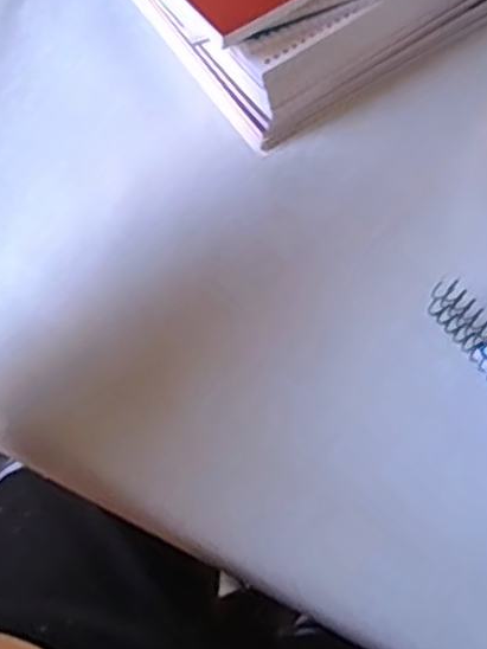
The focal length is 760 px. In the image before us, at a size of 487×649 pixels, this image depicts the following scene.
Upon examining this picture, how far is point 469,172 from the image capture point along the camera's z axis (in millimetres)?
422

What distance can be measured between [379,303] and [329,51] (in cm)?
15.3

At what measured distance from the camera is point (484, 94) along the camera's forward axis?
0.440 metres

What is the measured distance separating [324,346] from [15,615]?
26.6 cm

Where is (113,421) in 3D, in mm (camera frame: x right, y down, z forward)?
(-64, 44, 406)

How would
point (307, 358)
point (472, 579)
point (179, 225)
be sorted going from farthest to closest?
point (179, 225), point (307, 358), point (472, 579)

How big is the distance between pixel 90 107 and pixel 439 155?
0.226 m

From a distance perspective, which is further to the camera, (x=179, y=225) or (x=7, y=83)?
(x=7, y=83)

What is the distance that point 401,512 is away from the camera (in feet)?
1.222

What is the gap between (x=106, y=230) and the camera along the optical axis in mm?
448

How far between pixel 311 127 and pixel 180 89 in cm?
9.4

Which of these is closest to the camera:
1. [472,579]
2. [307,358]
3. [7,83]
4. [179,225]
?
[472,579]

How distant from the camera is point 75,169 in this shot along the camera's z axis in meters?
0.467

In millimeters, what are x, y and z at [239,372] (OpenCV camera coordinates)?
(-1, 21, 405)

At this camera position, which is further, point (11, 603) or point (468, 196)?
point (11, 603)

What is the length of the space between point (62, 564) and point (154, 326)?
19.5 centimetres

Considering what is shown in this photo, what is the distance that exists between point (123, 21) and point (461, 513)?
0.377 metres

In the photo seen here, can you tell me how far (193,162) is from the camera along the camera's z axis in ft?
1.501

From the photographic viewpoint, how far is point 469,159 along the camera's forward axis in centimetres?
42.5

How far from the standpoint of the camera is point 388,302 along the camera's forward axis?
0.399 m

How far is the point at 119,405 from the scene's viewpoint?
0.409 metres

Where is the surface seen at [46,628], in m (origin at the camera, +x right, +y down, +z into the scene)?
(-0.114, 0.173, 0.514)

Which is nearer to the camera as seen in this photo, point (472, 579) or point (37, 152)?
point (472, 579)
